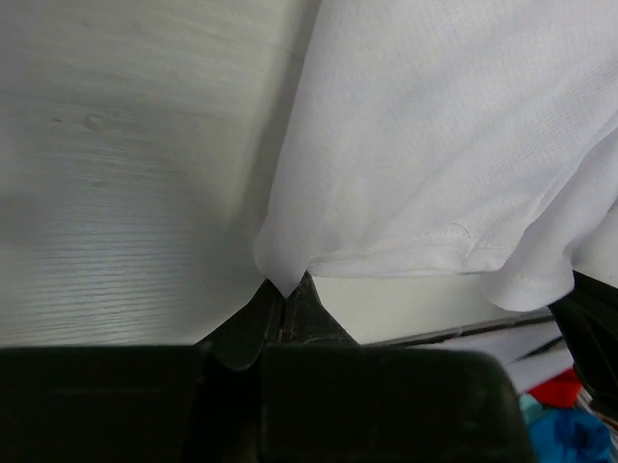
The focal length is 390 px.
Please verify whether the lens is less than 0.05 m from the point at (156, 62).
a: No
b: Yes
a
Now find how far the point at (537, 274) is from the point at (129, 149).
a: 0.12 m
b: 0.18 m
b
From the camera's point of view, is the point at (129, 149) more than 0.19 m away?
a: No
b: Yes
a
